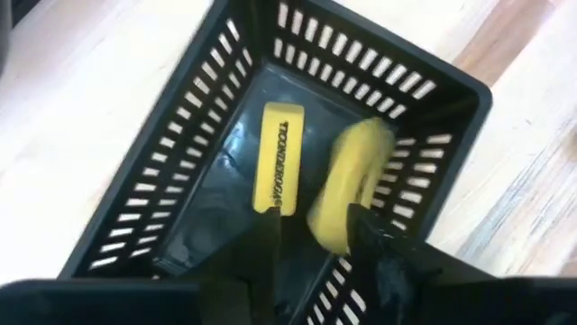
<question>Depth of the black slatted basket at pixel (x=171, y=162) from the viewer? Answer in m. Just the number.</question>
<answer>0.134</answer>
<question>Depth of the spot at pixel (x=83, y=75) from the viewer? Answer in m. Just the number.</question>
<answer>0.164</answer>
<question>Depth of the spot at pixel (x=443, y=168) from the viewer? Answer in m. Just the number.</question>
<answer>0.110</answer>
<question>Depth of the spot at pixel (x=222, y=78) from the viewer? Answer in m. Just the number.</question>
<answer>0.139</answer>
<question>Depth of the spot at pixel (x=418, y=246) from the viewer? Answer in m. Just the number.</question>
<answer>0.073</answer>
